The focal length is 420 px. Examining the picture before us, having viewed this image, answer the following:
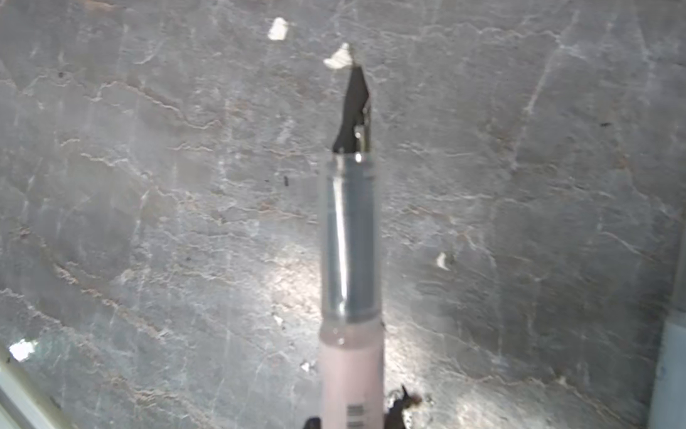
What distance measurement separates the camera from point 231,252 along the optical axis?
0.179m

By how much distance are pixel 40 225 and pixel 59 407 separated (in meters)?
0.086

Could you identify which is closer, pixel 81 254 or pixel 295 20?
pixel 295 20

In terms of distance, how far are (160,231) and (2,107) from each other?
0.125m

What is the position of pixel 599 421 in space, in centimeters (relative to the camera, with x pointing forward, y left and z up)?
(13.2, -7.9, -6.0)

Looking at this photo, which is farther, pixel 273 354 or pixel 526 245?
pixel 273 354

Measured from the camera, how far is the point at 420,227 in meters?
0.150

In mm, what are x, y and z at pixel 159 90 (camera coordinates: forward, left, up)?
(192, 82, 53)

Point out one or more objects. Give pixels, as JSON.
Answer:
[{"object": "pale pink pen", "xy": [349, 348]}]

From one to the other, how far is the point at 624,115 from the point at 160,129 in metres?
0.179

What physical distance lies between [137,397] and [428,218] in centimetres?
15.5

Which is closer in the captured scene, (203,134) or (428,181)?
(428,181)

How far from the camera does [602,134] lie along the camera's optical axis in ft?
0.423

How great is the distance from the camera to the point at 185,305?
0.189 m

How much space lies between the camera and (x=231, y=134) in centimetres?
17.8

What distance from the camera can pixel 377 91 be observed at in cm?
15.4

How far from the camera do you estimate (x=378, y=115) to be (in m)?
0.154

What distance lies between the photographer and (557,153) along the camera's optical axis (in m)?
0.134
